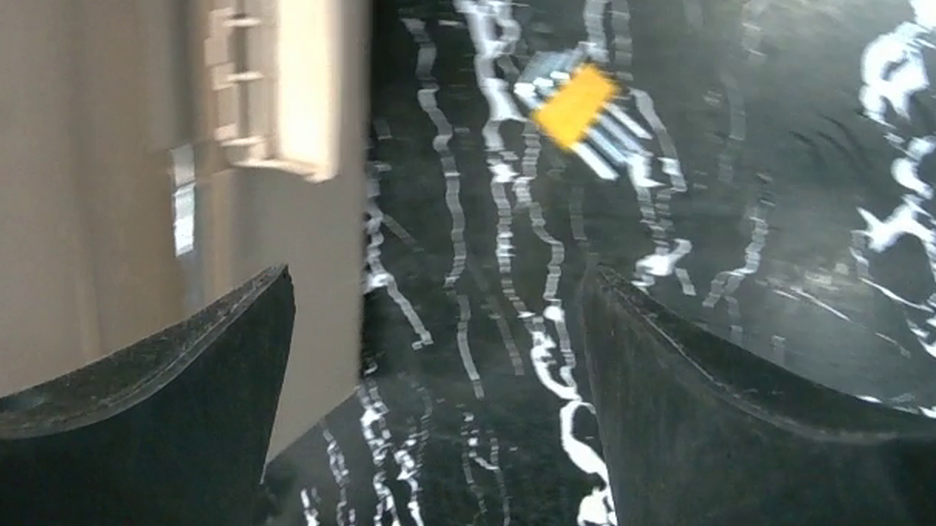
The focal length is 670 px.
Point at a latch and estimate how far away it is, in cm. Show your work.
Pixel: (276, 71)
Endpoints: (207, 50), (343, 50)
Apparent size = 343 − 207 = 136 px
True size ≈ 5.0 cm
Distance = focal length × true size ÷ apparent size = 670 × 5.0 ÷ 136 = 24.6 cm
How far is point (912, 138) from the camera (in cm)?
21.8
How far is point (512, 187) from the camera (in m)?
0.310
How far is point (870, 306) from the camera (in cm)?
23.4
